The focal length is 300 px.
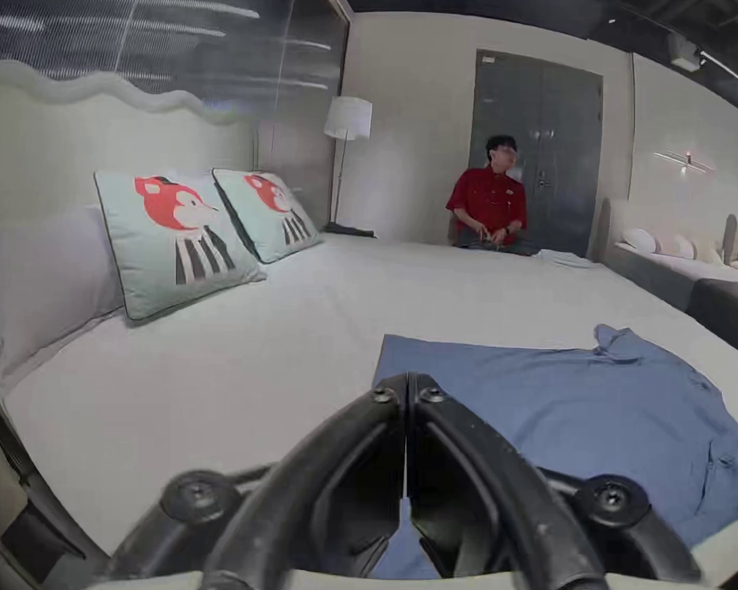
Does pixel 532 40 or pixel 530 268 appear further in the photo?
pixel 532 40

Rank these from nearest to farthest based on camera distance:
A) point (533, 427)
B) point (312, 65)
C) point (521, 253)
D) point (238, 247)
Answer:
point (533, 427)
point (238, 247)
point (521, 253)
point (312, 65)

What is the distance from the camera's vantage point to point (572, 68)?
1938 mm

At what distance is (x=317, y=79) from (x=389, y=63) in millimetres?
890

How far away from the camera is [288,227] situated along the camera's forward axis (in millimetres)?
1087

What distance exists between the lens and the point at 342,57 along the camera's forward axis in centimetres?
244.6

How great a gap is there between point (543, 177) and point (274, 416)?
122.42 inches

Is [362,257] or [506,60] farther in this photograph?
[506,60]

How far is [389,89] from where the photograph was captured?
2.505 m

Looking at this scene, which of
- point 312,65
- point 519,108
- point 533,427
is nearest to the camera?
point 533,427

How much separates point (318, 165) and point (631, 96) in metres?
3.492

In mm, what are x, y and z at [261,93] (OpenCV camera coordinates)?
(-695, -1187, 1457)

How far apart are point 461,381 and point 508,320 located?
0.934 feet

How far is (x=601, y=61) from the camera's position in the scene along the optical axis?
178.9 cm

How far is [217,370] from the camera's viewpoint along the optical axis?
431 millimetres

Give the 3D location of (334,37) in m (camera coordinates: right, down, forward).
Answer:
(-0.426, -2.483, 2.162)

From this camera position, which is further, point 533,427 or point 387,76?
point 387,76

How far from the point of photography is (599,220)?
2444 mm

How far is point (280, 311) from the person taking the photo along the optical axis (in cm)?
64.4

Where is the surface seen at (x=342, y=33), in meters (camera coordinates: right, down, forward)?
(-0.367, -2.689, 2.280)

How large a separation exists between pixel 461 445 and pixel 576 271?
1.362 metres

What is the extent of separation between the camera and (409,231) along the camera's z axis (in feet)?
9.564

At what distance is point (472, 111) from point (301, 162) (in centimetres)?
173.7
